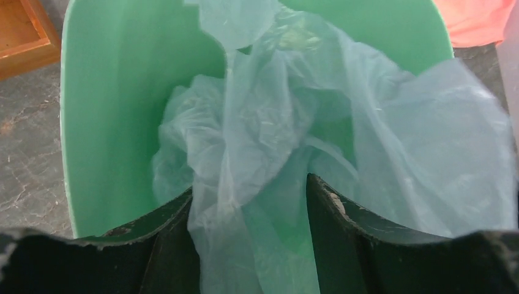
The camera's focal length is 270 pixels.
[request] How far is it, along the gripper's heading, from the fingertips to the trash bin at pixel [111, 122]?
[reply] Approximately 1.3cm.
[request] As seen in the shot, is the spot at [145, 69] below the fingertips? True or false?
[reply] False.
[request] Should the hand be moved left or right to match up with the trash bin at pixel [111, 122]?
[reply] Going by the photo, left.
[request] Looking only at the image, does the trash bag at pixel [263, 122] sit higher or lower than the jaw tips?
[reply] In the image, the trash bag at pixel [263, 122] appears higher than the jaw tips.
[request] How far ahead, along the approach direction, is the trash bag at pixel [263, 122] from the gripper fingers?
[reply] Approximately 1.1cm.
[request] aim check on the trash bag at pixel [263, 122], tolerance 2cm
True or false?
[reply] false
